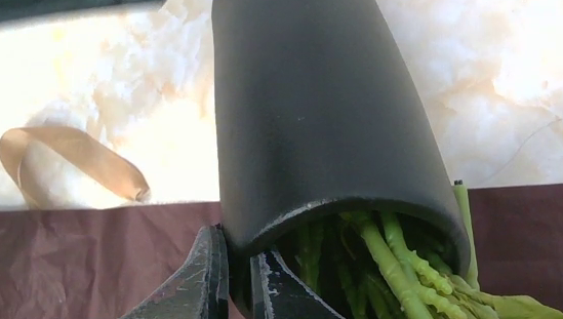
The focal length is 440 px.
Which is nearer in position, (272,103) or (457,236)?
(457,236)

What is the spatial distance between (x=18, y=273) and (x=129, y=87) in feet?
0.577

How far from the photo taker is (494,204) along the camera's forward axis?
0.278m

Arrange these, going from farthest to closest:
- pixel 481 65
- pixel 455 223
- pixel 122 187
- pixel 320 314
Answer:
pixel 122 187 → pixel 481 65 → pixel 455 223 → pixel 320 314

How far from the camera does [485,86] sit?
0.290 meters

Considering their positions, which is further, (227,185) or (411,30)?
(411,30)

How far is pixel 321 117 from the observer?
0.131m

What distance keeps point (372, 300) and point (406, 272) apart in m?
0.018

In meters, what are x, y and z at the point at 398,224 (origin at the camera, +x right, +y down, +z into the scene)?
(0.035, 0.019, 0.134)

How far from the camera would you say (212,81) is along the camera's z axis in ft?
1.099

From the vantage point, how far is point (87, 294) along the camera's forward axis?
32.7 cm

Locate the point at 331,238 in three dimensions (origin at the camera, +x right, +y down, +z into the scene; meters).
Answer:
(0.017, 0.027, 0.151)

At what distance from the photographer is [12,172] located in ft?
1.164

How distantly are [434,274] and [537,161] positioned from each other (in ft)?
0.627

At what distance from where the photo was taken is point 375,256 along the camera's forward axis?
13.2cm

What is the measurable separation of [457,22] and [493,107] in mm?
61

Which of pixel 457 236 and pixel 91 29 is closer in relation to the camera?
pixel 457 236

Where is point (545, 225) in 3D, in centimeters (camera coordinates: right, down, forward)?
(15.6, 3.9, 27.0)

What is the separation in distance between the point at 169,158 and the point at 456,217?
25.1 centimetres

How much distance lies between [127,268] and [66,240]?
0.192 ft

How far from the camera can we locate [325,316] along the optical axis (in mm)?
78

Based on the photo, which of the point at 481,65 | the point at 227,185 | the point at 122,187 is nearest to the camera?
the point at 227,185

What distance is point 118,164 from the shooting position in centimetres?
34.0
